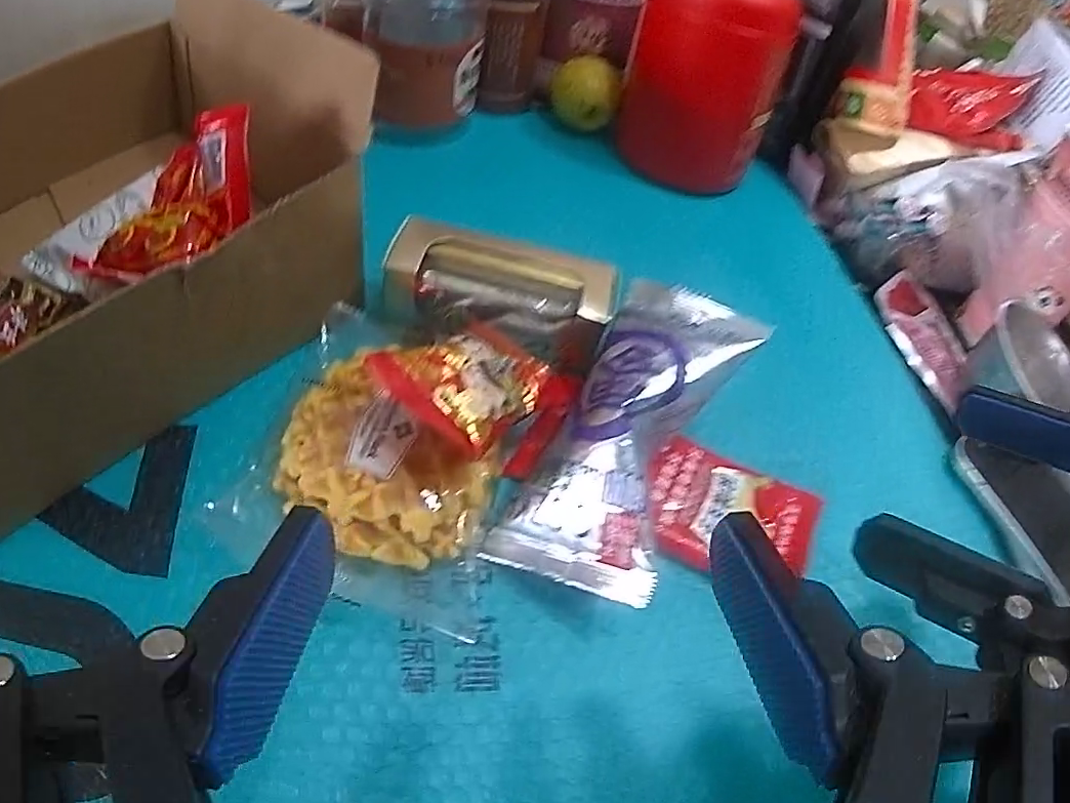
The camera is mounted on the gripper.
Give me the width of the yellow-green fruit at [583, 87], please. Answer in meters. It's about 0.050 m across.
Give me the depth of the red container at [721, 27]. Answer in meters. I'd say 0.325 m.
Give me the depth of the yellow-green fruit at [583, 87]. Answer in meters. I'd say 0.419 m.
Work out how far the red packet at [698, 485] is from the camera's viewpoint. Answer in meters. The camera is 0.252 m from the red packet at [698, 485].
